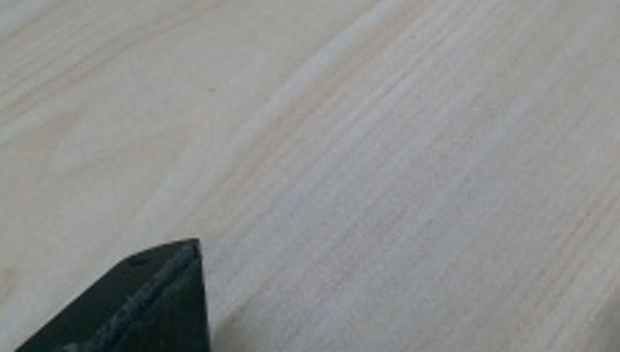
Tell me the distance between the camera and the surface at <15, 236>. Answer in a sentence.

The estimated depth of the surface at <15, 236> from the camera is 122 mm.

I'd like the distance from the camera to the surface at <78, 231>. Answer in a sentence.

Seen from the camera, the surface at <78, 231> lies at a depth of 121 mm.

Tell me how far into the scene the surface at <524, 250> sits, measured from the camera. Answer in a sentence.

The surface at <524, 250> lies at roughly 107 mm from the camera.

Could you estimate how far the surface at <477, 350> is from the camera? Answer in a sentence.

The distance from the camera to the surface at <477, 350> is 98 mm.

